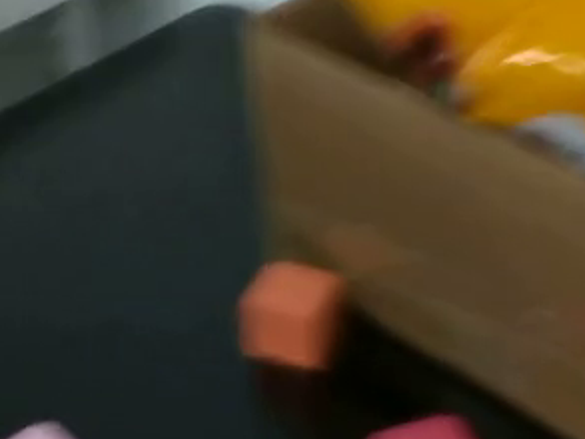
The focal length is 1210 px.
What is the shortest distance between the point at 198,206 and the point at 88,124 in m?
0.10

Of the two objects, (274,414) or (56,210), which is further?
(56,210)

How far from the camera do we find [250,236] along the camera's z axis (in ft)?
2.00

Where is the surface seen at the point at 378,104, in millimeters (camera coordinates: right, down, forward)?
(36, -48, 510)

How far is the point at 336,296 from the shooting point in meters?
0.57

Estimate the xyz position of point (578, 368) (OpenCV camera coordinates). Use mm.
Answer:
(117, 61, 504)

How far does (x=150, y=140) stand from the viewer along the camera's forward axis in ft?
2.18

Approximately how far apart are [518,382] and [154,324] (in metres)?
0.17

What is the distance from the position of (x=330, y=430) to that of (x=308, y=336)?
0.05 meters

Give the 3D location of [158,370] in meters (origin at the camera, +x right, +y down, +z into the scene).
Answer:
(-0.060, 0.068, 0.544)

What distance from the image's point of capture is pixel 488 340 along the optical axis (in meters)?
0.54

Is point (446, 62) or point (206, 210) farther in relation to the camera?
point (206, 210)

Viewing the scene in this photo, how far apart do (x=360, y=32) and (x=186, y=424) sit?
0.657ft

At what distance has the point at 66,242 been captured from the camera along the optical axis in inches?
23.90

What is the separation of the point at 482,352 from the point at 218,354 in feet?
0.39

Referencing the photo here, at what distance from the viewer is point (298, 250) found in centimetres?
60.7

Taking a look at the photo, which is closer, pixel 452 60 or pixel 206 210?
pixel 452 60

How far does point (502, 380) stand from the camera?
54.3 cm

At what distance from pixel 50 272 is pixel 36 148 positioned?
9.9 centimetres

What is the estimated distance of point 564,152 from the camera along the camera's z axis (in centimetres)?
48.5

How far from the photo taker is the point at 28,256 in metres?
0.60
